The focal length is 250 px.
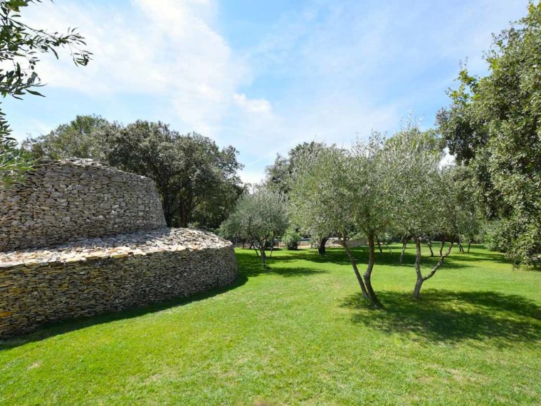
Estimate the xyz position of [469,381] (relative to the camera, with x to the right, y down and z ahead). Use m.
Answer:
(4.53, 4.06, 5.66)

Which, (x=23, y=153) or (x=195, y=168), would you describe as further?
(x=195, y=168)

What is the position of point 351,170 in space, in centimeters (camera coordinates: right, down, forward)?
(312, -125, 969)

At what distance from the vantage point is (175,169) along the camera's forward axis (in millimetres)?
24547

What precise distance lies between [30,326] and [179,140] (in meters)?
20.2

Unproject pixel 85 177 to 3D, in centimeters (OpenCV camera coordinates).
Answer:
(-924, -127, 1298)

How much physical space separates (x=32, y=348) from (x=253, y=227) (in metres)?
15.7

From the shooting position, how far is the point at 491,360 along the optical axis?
21.5 ft

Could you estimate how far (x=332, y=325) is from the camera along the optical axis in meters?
8.98

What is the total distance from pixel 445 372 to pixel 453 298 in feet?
27.5

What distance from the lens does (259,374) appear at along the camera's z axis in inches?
236

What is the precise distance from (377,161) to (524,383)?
7.38 metres

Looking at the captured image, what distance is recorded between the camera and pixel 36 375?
6123 millimetres

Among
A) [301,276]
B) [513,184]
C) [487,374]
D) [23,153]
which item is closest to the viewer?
[23,153]

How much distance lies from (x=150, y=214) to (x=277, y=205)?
428 inches

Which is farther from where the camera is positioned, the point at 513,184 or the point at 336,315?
the point at 336,315

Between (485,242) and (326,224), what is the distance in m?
40.7

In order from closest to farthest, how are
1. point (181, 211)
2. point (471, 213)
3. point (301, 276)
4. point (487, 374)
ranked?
point (487, 374) < point (471, 213) < point (301, 276) < point (181, 211)

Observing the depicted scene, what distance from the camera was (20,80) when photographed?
96.5 inches

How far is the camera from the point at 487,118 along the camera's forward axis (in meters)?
9.30

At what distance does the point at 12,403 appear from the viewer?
17.1ft

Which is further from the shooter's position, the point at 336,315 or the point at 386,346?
the point at 336,315

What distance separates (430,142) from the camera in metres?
12.6
